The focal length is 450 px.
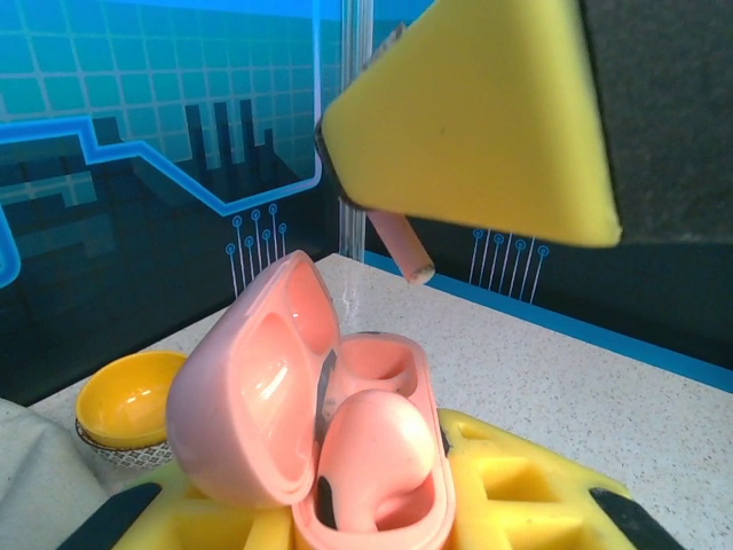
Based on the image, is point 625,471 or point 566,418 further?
point 566,418

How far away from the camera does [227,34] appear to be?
0.571m

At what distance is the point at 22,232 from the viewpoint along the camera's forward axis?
448 millimetres

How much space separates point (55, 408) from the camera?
492 millimetres

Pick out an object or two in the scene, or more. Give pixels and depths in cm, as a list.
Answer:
- pink case [258, 384]: 5.5 cm

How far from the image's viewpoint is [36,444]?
1.292 feet

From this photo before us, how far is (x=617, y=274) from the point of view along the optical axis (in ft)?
2.123

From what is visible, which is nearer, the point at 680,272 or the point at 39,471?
the point at 39,471

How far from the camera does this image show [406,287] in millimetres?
766

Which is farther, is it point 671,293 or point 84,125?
point 671,293

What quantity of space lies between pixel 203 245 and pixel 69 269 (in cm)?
17.6

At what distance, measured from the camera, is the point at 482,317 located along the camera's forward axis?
0.688 m

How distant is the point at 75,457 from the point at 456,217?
455mm

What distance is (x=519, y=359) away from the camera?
598mm

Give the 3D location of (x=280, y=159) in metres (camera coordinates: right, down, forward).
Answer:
(-0.137, -0.182, 0.707)

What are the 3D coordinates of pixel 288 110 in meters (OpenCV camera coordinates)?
(-0.122, -0.254, 0.691)

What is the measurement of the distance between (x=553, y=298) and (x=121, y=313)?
631 millimetres

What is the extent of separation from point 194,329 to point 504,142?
64.9 cm
